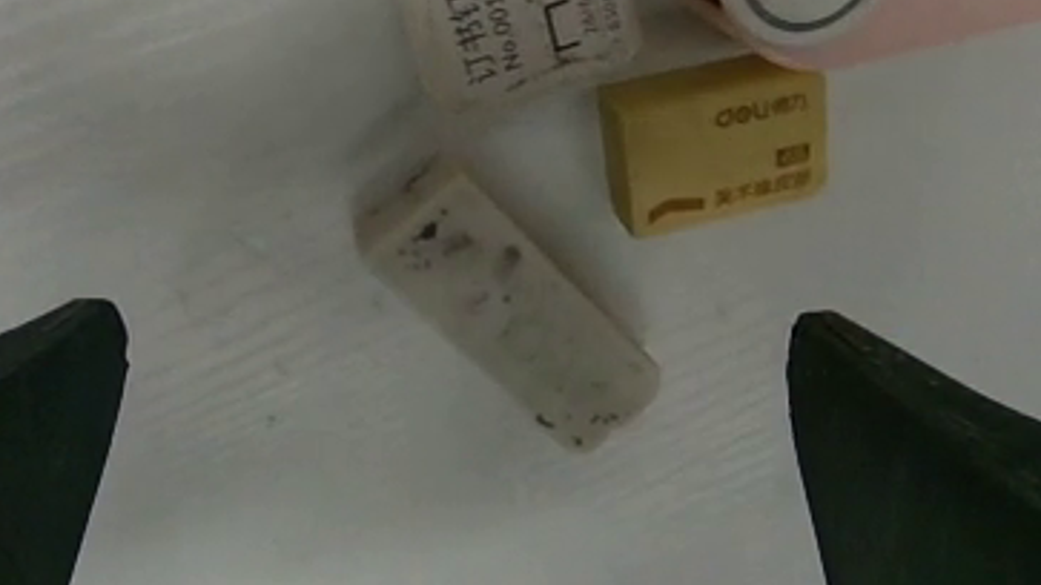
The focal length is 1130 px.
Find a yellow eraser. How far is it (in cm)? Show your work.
Pixel: (715, 141)
Opposite edges: (608, 165), (824, 120)
Span in the image = √((824 − 608)² + (165 − 120)²) = 221 px
True span ≈ 3.3 cm
Distance = focal length × true span ÷ span in the image = 1130 × 3.3 ÷ 221 = 16.9 cm
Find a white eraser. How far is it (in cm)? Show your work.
Pixel: (440, 242)
Opposite edges: (463, 352), (552, 263)
Span in the image = √((552 − 463)² + (352 − 263)²) = 126 px
True span ≈ 1.9 cm
Distance = focal length × true span ÷ span in the image = 1130 × 1.9 ÷ 126 = 17.0 cm
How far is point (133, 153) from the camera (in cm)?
15.9
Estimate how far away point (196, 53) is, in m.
0.15
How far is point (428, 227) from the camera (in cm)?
16.3
